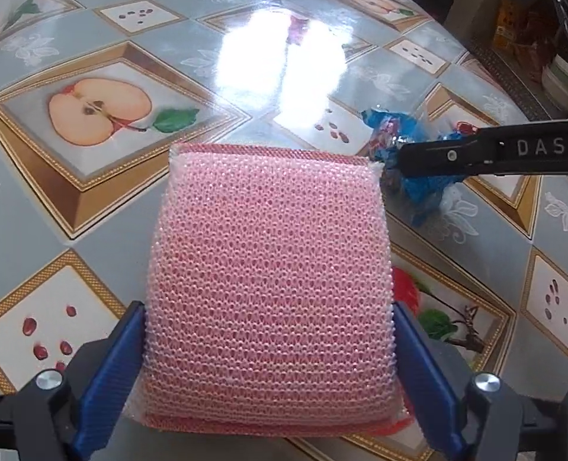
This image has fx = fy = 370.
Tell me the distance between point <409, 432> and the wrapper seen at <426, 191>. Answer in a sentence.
The distance is about 131 millimeters.

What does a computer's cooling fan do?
It moves air through the computer to carry heat away from its parts.

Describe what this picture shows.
A gripper with two blue-padded fingers is around a pink mesh-covered sponge on a table with a fruit-patterned covering, with a crumpled blue wrapper behind it.

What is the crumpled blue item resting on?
The patterned tablecloth

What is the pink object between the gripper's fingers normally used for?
It is normally used for scrubbing dishes and other surfaces clean.

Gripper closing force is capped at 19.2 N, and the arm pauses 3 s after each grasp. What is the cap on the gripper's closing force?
The closing force is capped at 19.2 N.

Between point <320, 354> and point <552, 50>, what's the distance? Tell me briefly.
~1211 millimeters

